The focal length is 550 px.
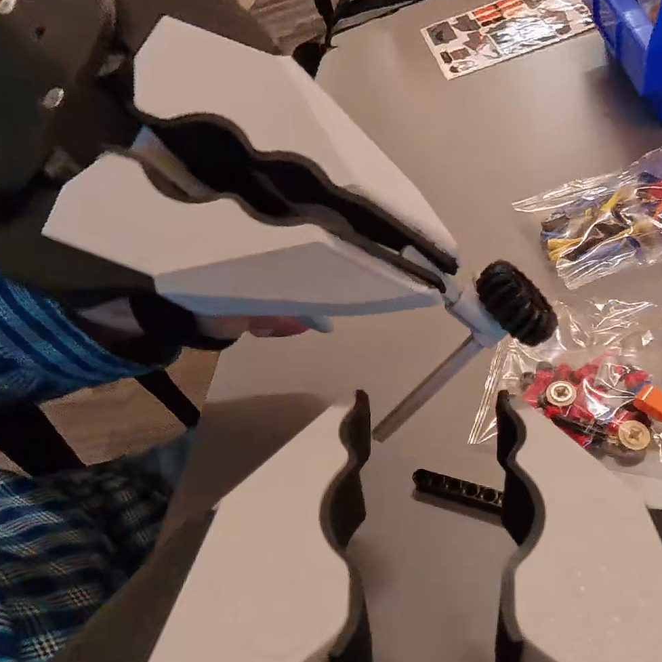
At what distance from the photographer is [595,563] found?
0.232 ft

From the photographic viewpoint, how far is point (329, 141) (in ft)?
0.423

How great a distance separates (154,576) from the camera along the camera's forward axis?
80mm

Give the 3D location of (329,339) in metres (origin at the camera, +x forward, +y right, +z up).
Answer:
(0.328, 0.001, -0.009)

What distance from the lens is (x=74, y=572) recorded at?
0.251 m

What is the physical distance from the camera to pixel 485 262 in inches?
12.89

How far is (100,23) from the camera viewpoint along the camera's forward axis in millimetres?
173

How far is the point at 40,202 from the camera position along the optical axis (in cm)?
16.6

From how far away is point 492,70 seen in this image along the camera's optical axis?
1.707 ft

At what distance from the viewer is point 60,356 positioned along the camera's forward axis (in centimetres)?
29.3

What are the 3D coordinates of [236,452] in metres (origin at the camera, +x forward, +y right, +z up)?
(0.287, -0.047, -0.066)
